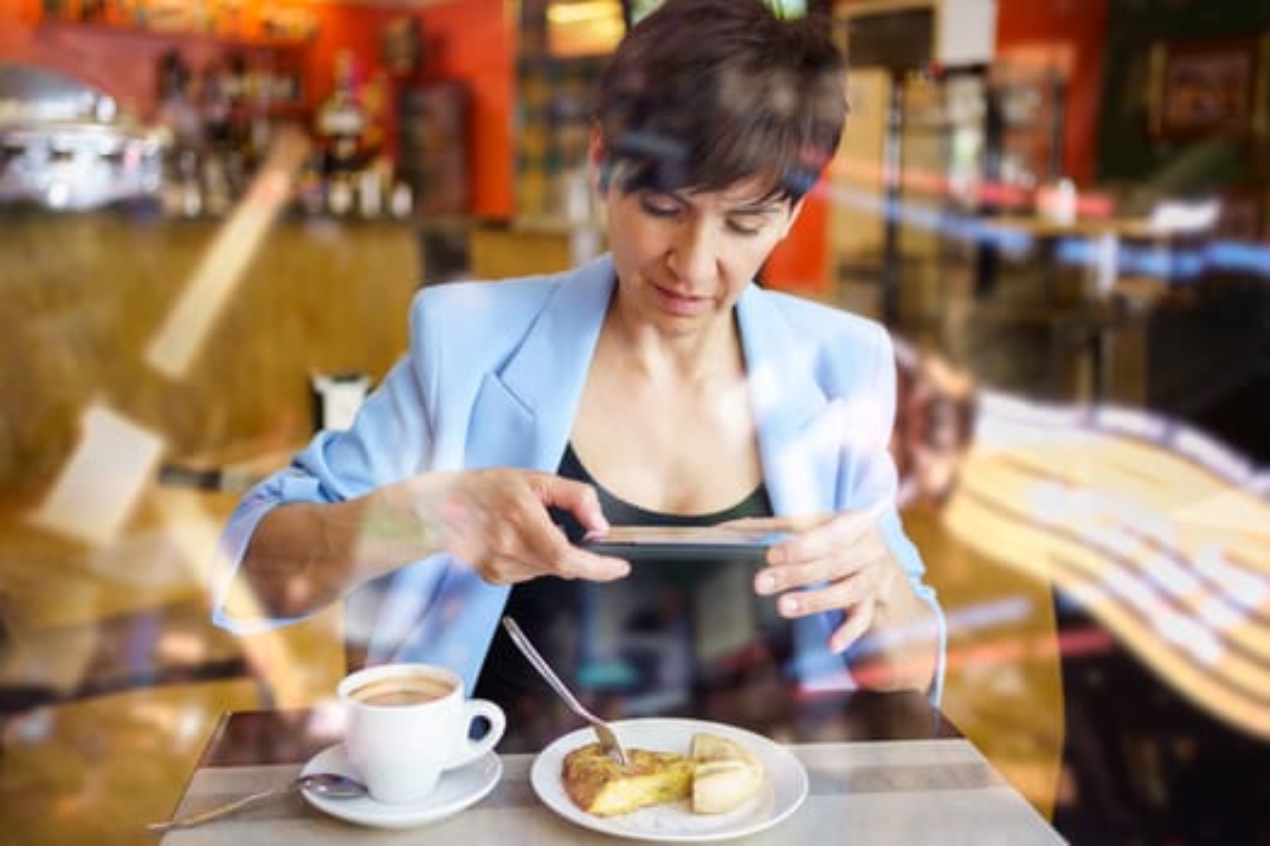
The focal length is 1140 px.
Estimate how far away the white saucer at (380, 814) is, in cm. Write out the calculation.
Edges: (303, 770), (501, 777)
Actual size ~ 10.4 cm
Apparent size = sqrt((501 - 303)**2 + (777 - 770)**2) = 198 px
Depth = focal length * actual size / apparent size = 1140 * 10.4 / 198 = 59.9 cm
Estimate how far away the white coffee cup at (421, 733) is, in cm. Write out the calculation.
Edges: (342, 733), (503, 733)
Actual size ~ 8.5 cm
Apparent size = 503 - 342 = 161 px
Depth = focal length * actual size / apparent size = 1140 * 8.5 / 161 = 60.2 cm
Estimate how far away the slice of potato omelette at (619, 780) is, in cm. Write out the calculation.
Edges: (561, 776), (690, 791)
Actual size ~ 7.1 cm
Apparent size = sqrt((690 - 561)**2 + (791 - 776)**2) = 130 px
Depth = focal length * actual size / apparent size = 1140 * 7.1 / 130 = 62.3 cm
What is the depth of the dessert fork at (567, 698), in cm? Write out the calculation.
Edges: (504, 618), (627, 762)
Actual size ~ 11.1 cm
Apparent size = sqrt((627 - 504)**2 + (762 - 618)**2) = 189 px
Depth = focal length * actual size / apparent size = 1140 * 11.1 / 189 = 67.0 cm
